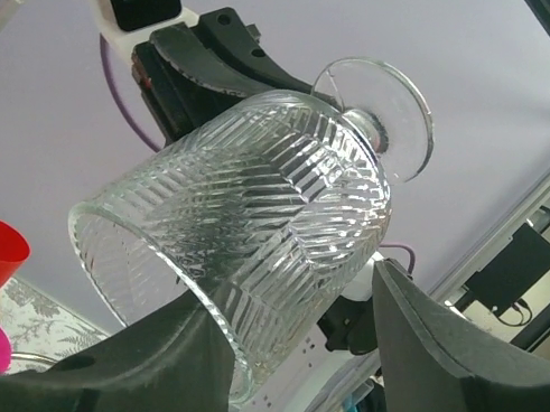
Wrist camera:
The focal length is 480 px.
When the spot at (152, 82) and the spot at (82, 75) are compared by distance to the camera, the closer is the spot at (152, 82).
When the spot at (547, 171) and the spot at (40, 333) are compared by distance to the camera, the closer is the spot at (40, 333).
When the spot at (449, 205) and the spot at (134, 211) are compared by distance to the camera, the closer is the spot at (134, 211).
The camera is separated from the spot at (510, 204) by 100.6 centimeters.
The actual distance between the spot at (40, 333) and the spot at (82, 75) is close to 41.0 centimeters.
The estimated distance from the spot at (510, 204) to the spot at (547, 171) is 10.5 centimeters.
